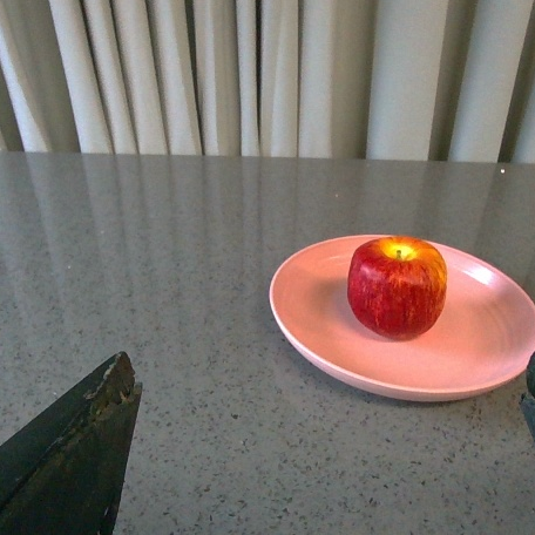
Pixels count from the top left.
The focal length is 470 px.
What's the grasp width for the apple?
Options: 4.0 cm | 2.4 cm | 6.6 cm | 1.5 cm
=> 6.6 cm
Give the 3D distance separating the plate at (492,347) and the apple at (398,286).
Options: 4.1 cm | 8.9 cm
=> 8.9 cm
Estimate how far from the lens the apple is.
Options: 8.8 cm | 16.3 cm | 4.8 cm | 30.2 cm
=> 30.2 cm
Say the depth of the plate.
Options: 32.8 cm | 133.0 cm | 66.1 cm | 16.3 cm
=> 32.8 cm
